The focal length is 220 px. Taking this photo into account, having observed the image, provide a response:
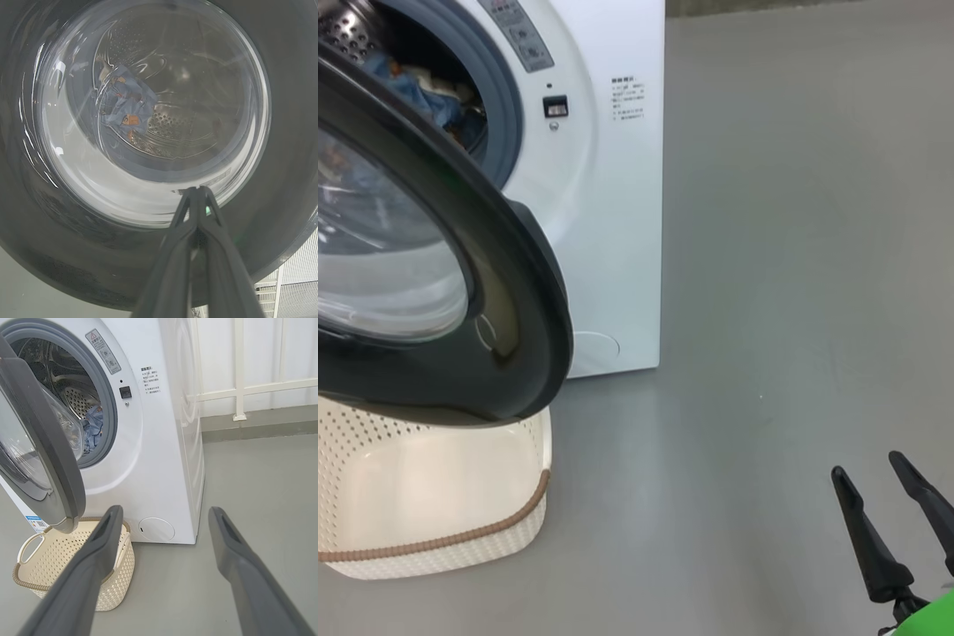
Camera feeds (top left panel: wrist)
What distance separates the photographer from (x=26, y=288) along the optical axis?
621 millimetres

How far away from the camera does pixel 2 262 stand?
0.570m

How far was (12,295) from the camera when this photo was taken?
0.579 metres

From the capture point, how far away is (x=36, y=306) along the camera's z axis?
25.38 inches
